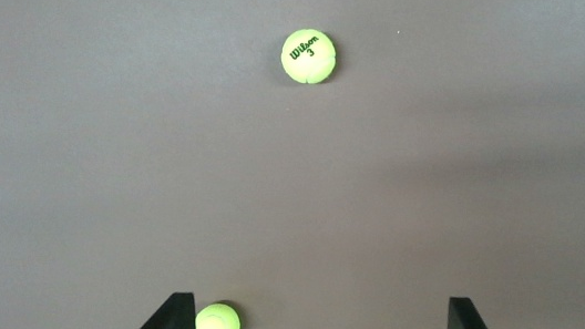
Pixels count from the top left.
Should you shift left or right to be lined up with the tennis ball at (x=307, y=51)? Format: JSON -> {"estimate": "left"}
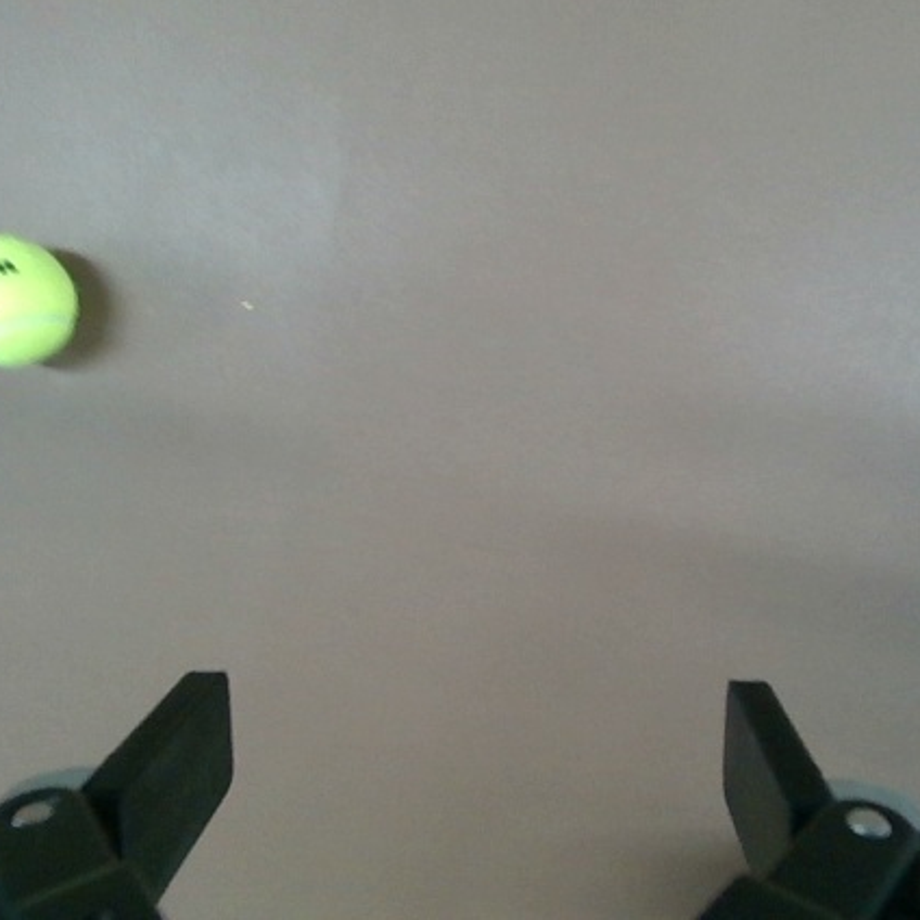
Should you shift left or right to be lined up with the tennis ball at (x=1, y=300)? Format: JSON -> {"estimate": "left"}
